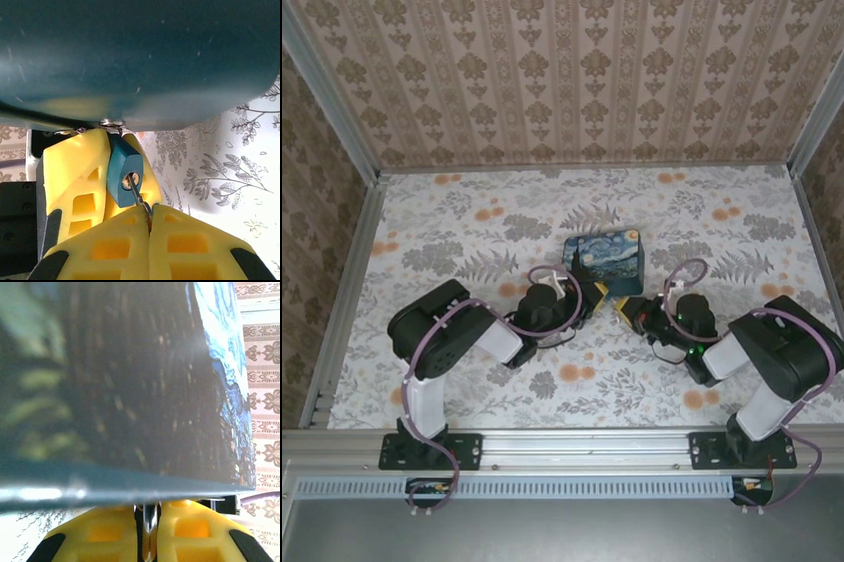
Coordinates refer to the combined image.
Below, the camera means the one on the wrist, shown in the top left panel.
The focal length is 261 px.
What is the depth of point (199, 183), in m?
0.20
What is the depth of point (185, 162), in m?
0.23
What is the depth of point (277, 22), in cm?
5.1
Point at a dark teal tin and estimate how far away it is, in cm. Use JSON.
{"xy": [117, 33], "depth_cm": 4.8}
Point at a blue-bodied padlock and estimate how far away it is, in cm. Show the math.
Location: (122, 168)
Edge pixels: (107, 170), (143, 171)
Size in pixels = √((143 − 107)² + (171 − 170)²) = 36 px
Real size ≈ 1.5 cm
Depth = focal length × real size ÷ size in pixels = 261 × 1.5 ÷ 36 = 10.9 cm
